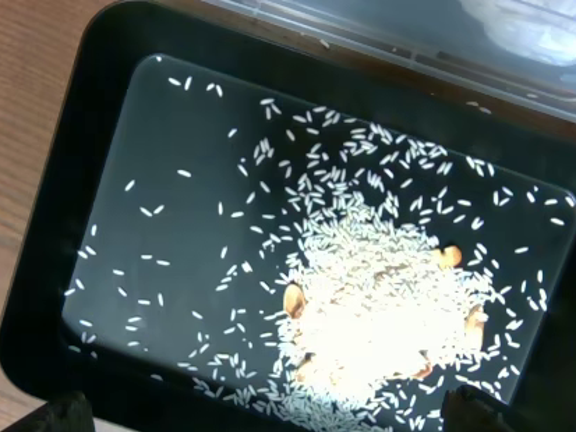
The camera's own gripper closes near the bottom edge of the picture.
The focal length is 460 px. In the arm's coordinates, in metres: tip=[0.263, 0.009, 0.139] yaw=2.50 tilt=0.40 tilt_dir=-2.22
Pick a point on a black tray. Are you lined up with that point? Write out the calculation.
Black tray: pixel (138, 29)
Spot straight below the gripper: (261, 299)
Gap right in the picture: about -0.060 m
Gap up in the picture: about 0.132 m
Picture right, in the arm's axes = (cos(yaw), sin(yaw)) = (cos(2.50), sin(2.50)) = (-0.801, 0.598)
Picture up, in the arm's axes = (-sin(yaw), cos(yaw)) = (-0.598, -0.801)
Move = gap right * picture right + gap up * picture up = -0.060 * (-0.801, 0.598) + 0.132 * (-0.598, -0.801) = (-0.031, -0.142) m
Target = tip + move = (0.263, 0.009) + (-0.031, -0.142) = (0.232, -0.133) m
Length of the move = sqrt((-0.031)^2 + (-0.142)^2) = 0.145 m
Lined up (within 0.02 m)? 0.145 >= 0.02, so no
